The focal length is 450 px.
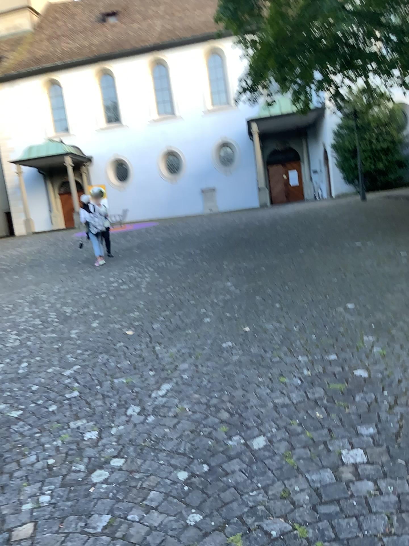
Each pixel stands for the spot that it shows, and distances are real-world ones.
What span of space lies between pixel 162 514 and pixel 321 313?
2.59m

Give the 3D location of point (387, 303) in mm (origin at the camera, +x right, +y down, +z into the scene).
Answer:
(1664, 324, 4102)

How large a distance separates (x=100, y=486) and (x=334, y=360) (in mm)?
1707

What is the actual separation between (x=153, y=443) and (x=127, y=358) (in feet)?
4.61

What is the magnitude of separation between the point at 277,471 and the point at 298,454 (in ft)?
0.48

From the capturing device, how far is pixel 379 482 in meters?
1.89

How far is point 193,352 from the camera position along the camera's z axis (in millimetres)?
3725

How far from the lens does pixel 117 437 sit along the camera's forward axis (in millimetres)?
2600

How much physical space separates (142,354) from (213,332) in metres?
0.67

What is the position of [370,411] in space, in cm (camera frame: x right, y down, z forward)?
(89, 77, 241)

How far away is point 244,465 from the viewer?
85.0 inches

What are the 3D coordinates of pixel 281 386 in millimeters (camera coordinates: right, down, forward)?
(491, 752, 2871)

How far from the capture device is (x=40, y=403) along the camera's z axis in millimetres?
3225

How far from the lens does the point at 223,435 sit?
7.99ft

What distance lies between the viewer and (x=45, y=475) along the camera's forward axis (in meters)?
2.35

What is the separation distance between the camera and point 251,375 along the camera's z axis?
3.10m

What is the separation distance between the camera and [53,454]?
253cm
